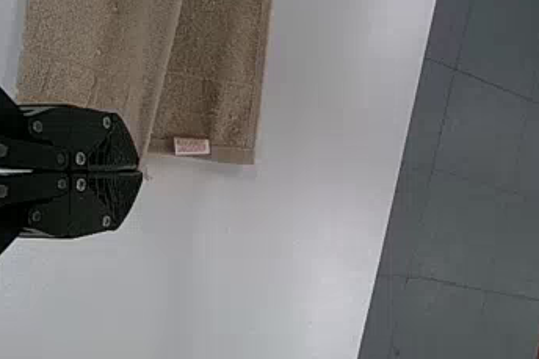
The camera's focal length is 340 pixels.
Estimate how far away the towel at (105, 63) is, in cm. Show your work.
Physical span ≈ 18.1 cm
Edge pixels: (21, 58), (261, 74)
Span in the image = √((261 - 21)² + (74 - 58)²) = 241 px
Distance from the camera = focal length · physical span / span in the image = 340 · 18.1 / 241 = 25.5 cm
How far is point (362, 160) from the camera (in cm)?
33.1
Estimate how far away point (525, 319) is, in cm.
148.2
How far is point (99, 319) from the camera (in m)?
0.277
